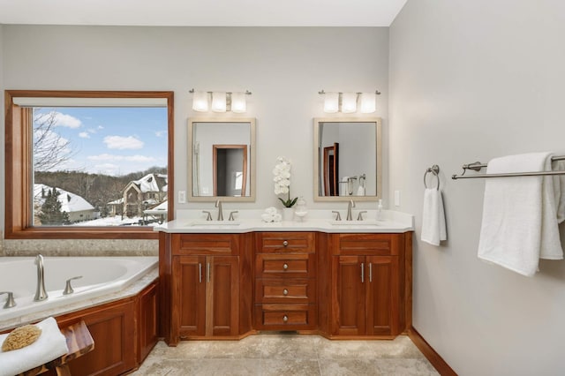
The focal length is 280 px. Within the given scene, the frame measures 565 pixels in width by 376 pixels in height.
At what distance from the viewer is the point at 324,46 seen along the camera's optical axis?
267 centimetres

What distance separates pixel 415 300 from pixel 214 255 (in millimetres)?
1606

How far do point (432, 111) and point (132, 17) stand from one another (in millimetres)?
2660

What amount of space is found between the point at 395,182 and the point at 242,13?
6.73ft

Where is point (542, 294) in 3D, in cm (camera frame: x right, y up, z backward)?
(105, -43, -112)

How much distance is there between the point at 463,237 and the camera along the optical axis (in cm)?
161

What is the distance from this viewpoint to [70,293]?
67.2 inches

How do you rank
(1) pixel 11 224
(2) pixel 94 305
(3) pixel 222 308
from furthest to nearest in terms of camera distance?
1. (1) pixel 11 224
2. (3) pixel 222 308
3. (2) pixel 94 305

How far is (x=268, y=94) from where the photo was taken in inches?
105

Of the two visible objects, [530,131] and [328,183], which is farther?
[328,183]

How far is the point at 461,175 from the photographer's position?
1631 mm

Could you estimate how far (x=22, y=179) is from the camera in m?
2.70

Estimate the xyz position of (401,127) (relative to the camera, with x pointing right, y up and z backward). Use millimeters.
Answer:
(1042, 531, -2432)

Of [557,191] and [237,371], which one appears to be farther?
[237,371]

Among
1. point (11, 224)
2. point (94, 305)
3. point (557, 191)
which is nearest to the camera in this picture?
point (557, 191)

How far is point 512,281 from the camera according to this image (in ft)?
4.16

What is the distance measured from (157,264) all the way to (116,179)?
1063 millimetres

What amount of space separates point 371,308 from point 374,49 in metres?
2.33

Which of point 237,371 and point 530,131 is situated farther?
point 237,371

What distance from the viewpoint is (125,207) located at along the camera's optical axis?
111 inches

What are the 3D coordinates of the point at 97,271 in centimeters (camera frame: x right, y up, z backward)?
(-162, -73, -242)

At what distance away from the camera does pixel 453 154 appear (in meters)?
1.71

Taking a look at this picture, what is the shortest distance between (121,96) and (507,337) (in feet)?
10.8
